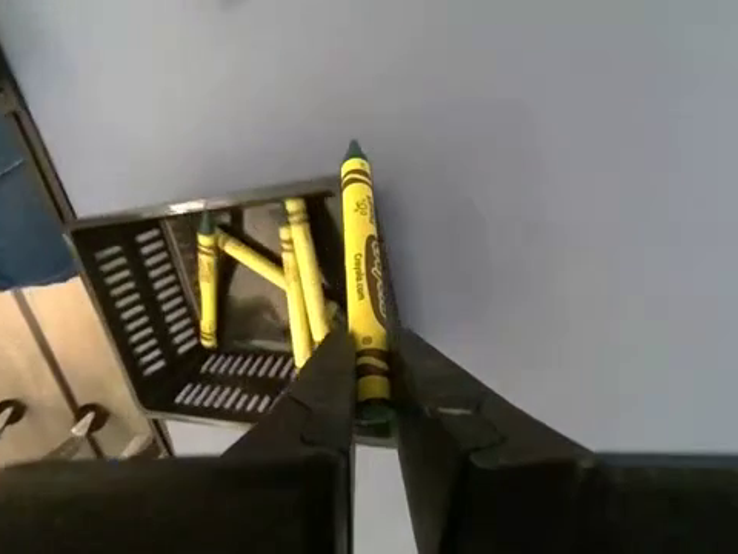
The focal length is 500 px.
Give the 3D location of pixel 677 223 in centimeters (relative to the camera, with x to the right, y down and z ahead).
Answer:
(10.6, -1.8, 18.2)

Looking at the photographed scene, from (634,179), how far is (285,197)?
122 millimetres

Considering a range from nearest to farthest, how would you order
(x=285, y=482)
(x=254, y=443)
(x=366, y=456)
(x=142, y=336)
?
(x=285, y=482) → (x=254, y=443) → (x=142, y=336) → (x=366, y=456)

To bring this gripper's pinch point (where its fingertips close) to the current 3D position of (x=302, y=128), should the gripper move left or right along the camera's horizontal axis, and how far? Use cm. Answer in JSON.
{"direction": "left", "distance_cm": 3.0}

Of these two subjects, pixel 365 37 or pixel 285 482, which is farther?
pixel 365 37

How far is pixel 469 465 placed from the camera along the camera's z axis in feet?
0.205

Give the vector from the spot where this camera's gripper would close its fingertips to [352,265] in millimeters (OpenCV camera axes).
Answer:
(-4, -21, 7)

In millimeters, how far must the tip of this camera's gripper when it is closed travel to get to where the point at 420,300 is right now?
124

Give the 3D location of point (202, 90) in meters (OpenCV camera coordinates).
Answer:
(-0.079, -0.089, 0.230)

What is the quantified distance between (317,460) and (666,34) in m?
0.181

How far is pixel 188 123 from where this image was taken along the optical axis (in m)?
0.241

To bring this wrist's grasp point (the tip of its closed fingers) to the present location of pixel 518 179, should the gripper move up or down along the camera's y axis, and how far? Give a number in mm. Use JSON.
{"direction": "up", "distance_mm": 55}

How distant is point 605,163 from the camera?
0.183 meters

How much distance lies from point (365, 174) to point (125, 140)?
0.190m

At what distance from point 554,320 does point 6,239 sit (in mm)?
561

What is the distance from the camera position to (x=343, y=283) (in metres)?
0.241

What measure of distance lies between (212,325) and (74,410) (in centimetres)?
207.6

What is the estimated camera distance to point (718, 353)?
19.4 centimetres

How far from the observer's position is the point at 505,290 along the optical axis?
21.4cm

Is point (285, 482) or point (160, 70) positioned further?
point (160, 70)

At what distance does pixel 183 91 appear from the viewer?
0.234 m

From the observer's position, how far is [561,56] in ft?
0.572

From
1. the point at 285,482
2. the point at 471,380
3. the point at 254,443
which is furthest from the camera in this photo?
the point at 471,380

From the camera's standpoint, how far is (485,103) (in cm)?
18.9

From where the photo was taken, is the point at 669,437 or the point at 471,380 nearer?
the point at 471,380

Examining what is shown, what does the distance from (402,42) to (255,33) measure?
0.066 metres

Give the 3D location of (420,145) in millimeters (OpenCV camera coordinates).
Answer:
(20, -53, 204)
